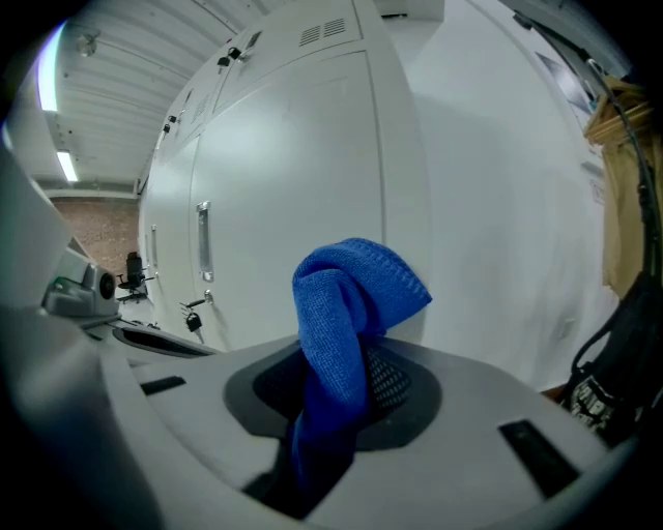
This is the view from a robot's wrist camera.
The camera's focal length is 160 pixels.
1. Give me the direct distance from the cloth at column 353, row 300 to pixel column 380, row 233. Tell me briefly.
~48mm
2. Report the depth value at pixel column 290, row 144. Tell me briefly.
119mm from the camera.
3. distance camera the cloth at column 353, row 300
Tell me briefly.
Maybe 93mm.
4. Let me know the depth of pixel column 305, row 294. Answer in a sentence.
It's roughly 86mm from the lens.
5. If you measured straight from pixel column 447, row 232 to pixel column 305, row 294 with a ruler, what would you get? Answer in a sentence.
The distance is about 129mm.
6. From this vantage point, how far off is pixel column 284, row 171? Answer in a sentence.
I'd estimate 124mm.
